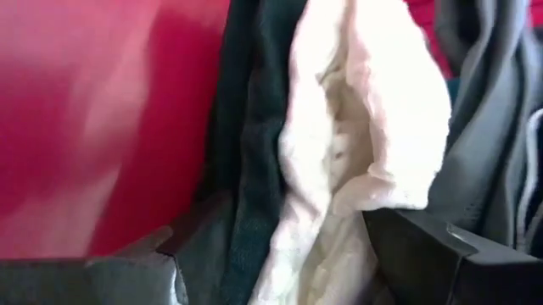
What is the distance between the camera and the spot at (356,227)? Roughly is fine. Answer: around 10cm
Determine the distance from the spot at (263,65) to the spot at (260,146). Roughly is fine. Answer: around 3cm
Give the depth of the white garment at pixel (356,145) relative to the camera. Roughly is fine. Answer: around 10cm
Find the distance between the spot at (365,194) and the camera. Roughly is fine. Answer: around 9cm
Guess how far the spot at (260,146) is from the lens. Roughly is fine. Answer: around 10cm
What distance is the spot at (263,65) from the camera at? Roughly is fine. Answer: around 10cm
